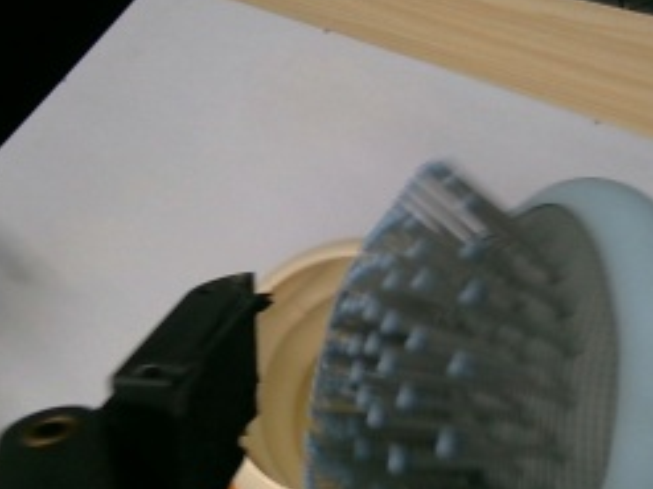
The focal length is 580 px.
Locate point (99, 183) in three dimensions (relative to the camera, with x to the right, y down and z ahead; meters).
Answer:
(-0.160, -0.043, 0.422)

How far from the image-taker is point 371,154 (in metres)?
0.344

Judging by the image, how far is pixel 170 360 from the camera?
0.075 metres

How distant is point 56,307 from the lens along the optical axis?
38.0cm

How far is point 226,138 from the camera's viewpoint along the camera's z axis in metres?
0.397

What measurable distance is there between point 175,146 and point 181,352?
355mm

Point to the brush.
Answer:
(527, 389)

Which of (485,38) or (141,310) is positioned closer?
(141,310)

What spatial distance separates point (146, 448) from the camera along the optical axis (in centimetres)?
7.1

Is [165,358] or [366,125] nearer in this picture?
[165,358]

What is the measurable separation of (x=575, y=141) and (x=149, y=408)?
0.928 feet

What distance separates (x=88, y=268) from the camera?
15.21 inches

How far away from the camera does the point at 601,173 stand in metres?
0.283

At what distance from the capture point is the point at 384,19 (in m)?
0.425

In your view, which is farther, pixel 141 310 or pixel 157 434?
pixel 141 310

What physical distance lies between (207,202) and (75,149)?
144 millimetres

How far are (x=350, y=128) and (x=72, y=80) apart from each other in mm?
269

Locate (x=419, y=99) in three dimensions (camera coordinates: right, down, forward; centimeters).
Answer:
(5.7, -8.8, 35.0)
